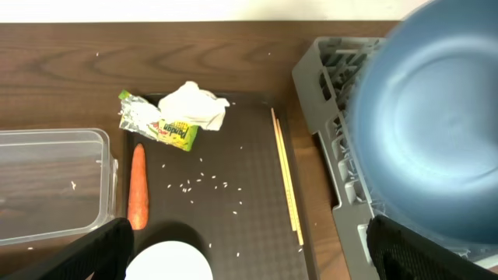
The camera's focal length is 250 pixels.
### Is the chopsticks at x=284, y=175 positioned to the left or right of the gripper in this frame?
right

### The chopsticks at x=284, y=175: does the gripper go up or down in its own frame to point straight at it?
down

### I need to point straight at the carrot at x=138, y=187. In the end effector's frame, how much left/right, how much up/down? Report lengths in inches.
left: 6.8 / down: 6.4

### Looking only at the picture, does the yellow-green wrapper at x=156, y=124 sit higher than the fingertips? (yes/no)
yes

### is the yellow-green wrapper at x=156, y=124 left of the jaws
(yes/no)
yes

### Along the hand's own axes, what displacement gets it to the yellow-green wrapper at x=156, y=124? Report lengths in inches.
left: 6.4 / down: 3.7 / forward: 13.0

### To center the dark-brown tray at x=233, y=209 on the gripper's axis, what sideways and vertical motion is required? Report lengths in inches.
left: 1.1 / down: 8.9

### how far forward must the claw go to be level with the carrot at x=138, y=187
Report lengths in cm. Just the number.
24.4

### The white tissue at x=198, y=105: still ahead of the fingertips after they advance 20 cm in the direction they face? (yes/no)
yes

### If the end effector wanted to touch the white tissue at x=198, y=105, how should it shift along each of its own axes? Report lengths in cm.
left: 9.3 / down: 7.1 / forward: 36.4

